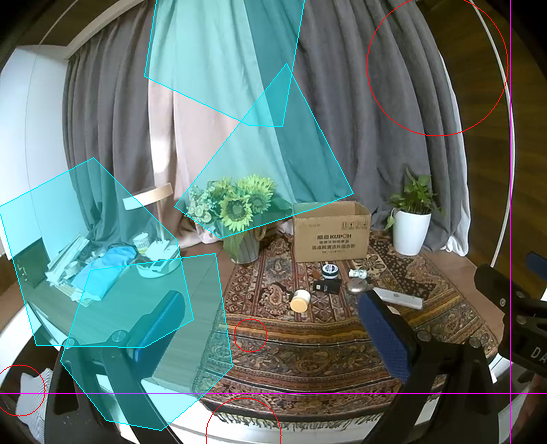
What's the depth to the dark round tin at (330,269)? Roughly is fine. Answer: 56 centimeters.
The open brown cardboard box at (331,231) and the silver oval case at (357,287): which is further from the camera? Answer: The open brown cardboard box.
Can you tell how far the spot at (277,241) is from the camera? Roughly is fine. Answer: 78 centimeters.
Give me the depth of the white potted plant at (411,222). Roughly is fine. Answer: 54 centimeters.
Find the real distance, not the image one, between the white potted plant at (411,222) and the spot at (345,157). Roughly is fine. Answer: 31 centimeters.
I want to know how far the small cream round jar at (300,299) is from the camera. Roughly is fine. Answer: 44 centimeters.
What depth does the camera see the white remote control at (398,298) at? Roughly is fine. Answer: 42 centimeters.
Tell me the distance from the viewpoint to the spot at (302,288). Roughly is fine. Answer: 53 centimeters.
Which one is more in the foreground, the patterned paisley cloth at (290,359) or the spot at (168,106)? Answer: The patterned paisley cloth at (290,359).
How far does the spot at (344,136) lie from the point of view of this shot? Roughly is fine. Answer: 63 centimeters.
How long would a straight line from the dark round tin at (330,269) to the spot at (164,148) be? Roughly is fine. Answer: 70 centimeters.
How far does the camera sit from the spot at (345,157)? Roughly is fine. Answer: 66 centimeters.
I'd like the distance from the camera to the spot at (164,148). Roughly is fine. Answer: 66 centimeters.
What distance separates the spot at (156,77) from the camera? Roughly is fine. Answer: 53 centimeters.
